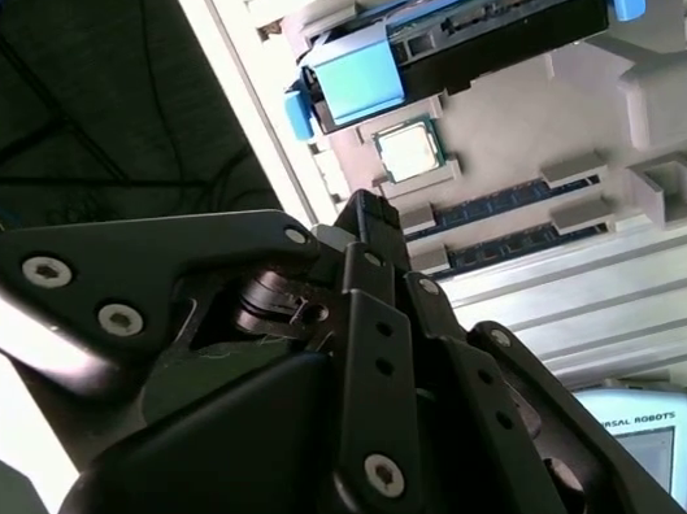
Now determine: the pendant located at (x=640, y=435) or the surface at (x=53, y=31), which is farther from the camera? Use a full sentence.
Ranking the pendant located at (x=640, y=435) and the surface at (x=53, y=31) by depth, the farther comes out as the surface at (x=53, y=31).
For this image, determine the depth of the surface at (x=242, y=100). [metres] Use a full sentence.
The surface at (x=242, y=100) lies at roughly 0.334 metres from the camera.
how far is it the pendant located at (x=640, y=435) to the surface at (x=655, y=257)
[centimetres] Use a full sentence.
The distance separating the pendant located at (x=640, y=435) and the surface at (x=655, y=257) is roughly 15.9 centimetres.
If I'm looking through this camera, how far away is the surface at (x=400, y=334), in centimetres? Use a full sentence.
From where the picture was taken, the surface at (x=400, y=334) is about 9.7 centimetres away.
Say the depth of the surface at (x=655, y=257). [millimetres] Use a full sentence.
The camera is separated from the surface at (x=655, y=257) by 385 millimetres.
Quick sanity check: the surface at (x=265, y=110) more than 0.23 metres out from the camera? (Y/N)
Y
